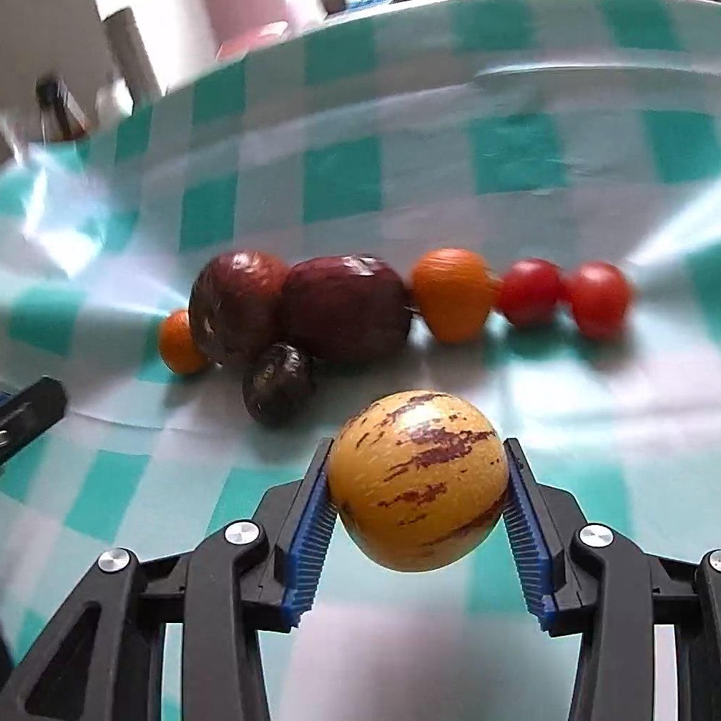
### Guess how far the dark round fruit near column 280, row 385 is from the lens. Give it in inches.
I'd say 7.6 in.

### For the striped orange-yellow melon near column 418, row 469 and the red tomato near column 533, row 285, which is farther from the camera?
That's the red tomato.

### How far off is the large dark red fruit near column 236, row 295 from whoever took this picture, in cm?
The large dark red fruit near column 236, row 295 sits about 20.6 cm away.

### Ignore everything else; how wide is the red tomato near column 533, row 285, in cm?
About 2.9 cm across.

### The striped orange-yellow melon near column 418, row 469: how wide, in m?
I'd estimate 0.041 m.

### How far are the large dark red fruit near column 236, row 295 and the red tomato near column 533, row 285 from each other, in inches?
Around 5.7 in, point to point.

